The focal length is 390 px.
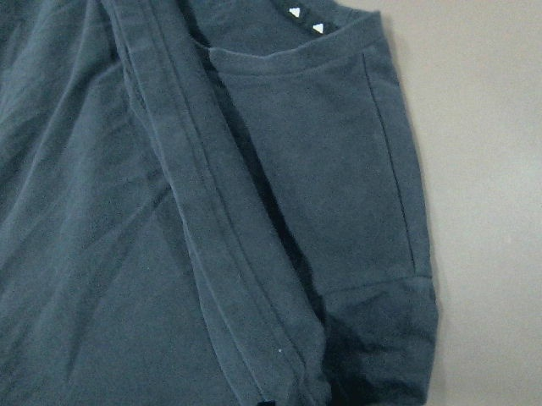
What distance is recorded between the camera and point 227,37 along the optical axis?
241 millimetres

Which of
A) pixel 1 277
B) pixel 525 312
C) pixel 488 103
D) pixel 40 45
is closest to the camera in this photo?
pixel 525 312

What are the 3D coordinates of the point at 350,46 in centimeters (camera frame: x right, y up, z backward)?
(4.2, 8.3, -21.0)

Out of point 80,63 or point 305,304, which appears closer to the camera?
point 305,304

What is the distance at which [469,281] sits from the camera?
17.3cm

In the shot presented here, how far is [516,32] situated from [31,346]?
0.30 meters

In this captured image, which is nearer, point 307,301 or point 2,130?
point 307,301

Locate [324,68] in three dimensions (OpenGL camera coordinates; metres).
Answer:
(0.029, 0.073, -0.213)

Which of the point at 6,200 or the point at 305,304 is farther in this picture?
the point at 6,200

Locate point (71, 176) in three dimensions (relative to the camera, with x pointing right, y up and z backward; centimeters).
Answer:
(-12.5, 1.6, -24.5)

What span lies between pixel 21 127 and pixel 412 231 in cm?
25.5

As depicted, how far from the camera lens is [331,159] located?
201mm

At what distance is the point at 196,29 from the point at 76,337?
0.19 m

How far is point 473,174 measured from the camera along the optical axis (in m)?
0.18

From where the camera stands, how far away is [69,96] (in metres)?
0.26

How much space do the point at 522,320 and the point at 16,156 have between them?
0.30m

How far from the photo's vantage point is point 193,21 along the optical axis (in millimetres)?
249

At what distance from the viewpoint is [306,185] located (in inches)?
7.92

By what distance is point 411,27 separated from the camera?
215 mm

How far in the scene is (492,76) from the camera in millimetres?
195

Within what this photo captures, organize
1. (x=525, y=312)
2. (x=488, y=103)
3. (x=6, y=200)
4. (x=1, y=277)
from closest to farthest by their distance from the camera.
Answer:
(x=525, y=312)
(x=488, y=103)
(x=1, y=277)
(x=6, y=200)

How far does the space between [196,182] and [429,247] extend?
11.5cm
